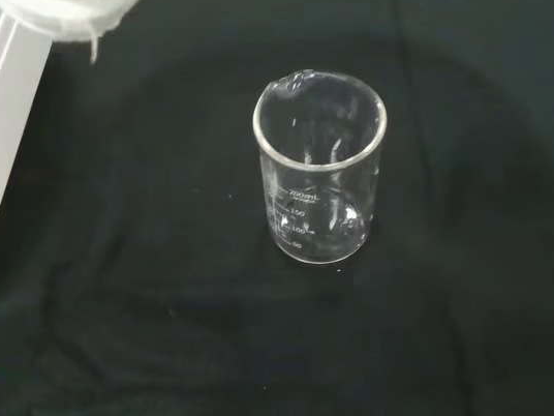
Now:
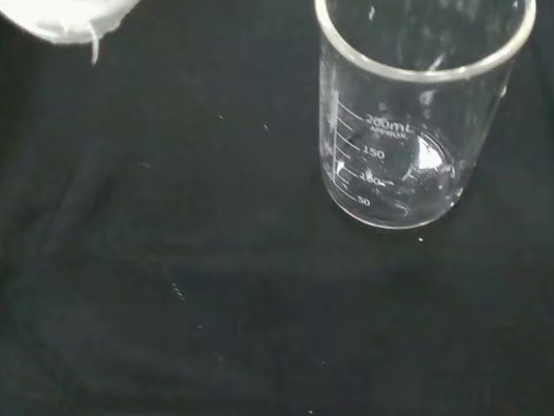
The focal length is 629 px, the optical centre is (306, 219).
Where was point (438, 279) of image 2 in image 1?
[350, 297]
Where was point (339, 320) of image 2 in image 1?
[282, 326]
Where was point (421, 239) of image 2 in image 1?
[339, 270]
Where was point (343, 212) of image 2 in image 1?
[285, 253]
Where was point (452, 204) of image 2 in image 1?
[359, 244]
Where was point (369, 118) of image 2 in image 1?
[291, 192]
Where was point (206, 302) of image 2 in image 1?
[190, 319]
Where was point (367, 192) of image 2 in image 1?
[299, 239]
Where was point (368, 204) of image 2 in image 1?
[300, 247]
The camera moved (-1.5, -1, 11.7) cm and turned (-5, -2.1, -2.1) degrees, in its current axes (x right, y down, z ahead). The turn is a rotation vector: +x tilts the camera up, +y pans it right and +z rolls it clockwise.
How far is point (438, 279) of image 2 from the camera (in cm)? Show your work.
In image 1: (350, 297)
Lens distortion: small
Without the rotation = (350, 297) rotated by (5, 2.1, 2.1) degrees = (371, 244)
Parallax in x = 371 − 438 = -67 px
Pixels from centre = 371 − 306 = 65 px
Depth = (focal length × move right − pixels from centre × move ahead) ÷ parallax = (629 × (-1.5) − 65 × 11.7) ÷ (-67) = (-943.5 − 760.5) ÷ (-67) = -1704 ÷ (-67) = 25.4 cm
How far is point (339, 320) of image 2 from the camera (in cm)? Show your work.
In image 1: (282, 326)
Lens distortion: small
Without the rotation = (282, 326) rotated by (5, 2.1, 2.1) degrees = (302, 270)
Parallax in y = 270 − 320 = -50 px
Pixels from centre = 270 − 219 = 51 px
Depth = (focal length × move down − pixels from centre × move ahead) ÷ parallax = (629 × (-1) − 51 × 11.7) ÷ (-50) = (-629 − 596.7) ÷ (-50) = -1225.7 ÷ (-50) = 24.5 cm
